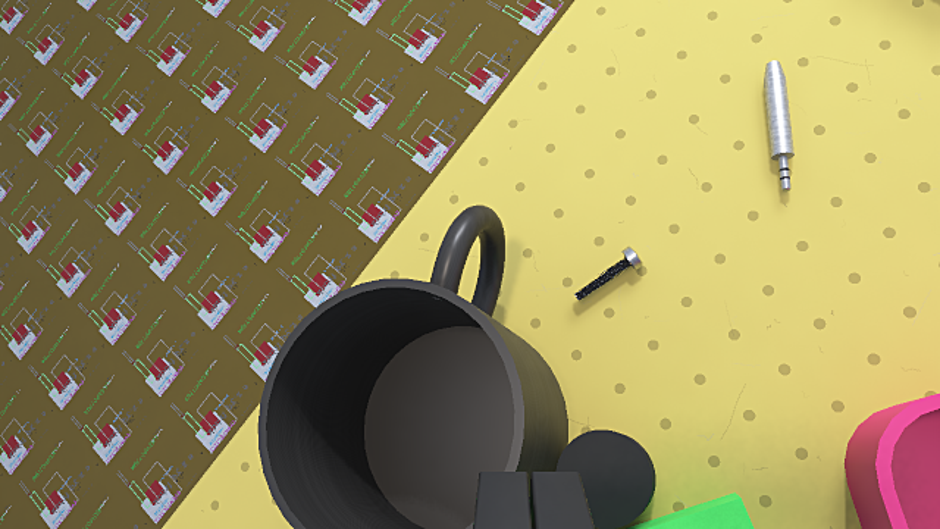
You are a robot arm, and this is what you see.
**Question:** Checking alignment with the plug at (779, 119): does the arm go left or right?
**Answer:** Right

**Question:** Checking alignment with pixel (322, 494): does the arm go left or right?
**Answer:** Left

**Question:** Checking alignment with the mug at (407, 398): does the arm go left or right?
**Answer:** Left

